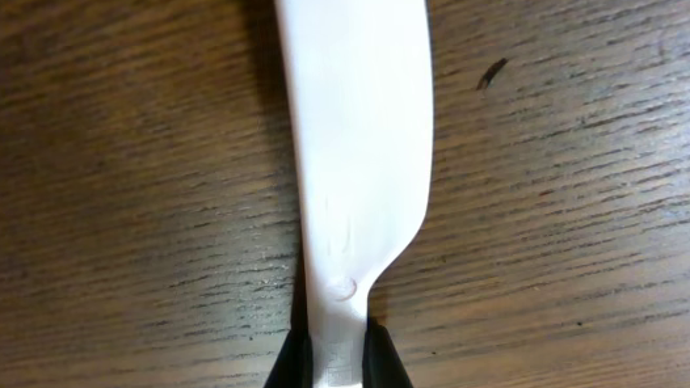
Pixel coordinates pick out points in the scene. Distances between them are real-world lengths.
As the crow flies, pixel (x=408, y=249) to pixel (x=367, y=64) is 3.7 cm.
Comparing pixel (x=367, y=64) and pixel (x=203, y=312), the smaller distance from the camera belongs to pixel (x=367, y=64).
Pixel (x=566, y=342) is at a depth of 9.9 cm.
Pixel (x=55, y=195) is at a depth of 7.5 cm.
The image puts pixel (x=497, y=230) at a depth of 8.0 cm.
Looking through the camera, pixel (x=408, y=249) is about 8.3 cm away.
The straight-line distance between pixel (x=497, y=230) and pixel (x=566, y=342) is 4.1 cm.
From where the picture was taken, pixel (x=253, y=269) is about 8.5 cm away.
